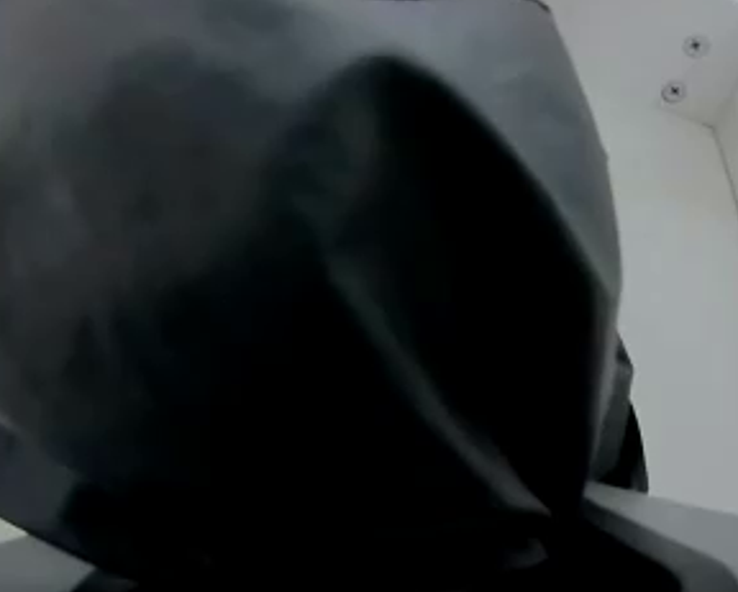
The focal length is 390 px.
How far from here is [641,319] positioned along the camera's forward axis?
0.419ft

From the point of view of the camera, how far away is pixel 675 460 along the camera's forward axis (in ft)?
0.34

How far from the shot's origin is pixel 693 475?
0.10 meters

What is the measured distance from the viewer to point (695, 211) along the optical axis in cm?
14.9

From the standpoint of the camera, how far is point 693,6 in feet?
0.43

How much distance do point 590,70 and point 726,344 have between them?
0.17 m

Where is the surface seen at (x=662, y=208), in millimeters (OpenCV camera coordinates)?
(139, -42, 151)

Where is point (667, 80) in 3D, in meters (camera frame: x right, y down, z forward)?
(0.171, -0.128, 0.169)

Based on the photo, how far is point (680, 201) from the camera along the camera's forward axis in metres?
0.15

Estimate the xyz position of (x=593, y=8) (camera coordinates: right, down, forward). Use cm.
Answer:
(11.7, -15.7, 15.8)

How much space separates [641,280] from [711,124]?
14.8 cm

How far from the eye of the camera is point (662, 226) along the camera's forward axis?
0.15 metres

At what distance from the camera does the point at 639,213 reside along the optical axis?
151mm

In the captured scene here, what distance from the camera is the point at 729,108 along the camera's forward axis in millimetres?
159
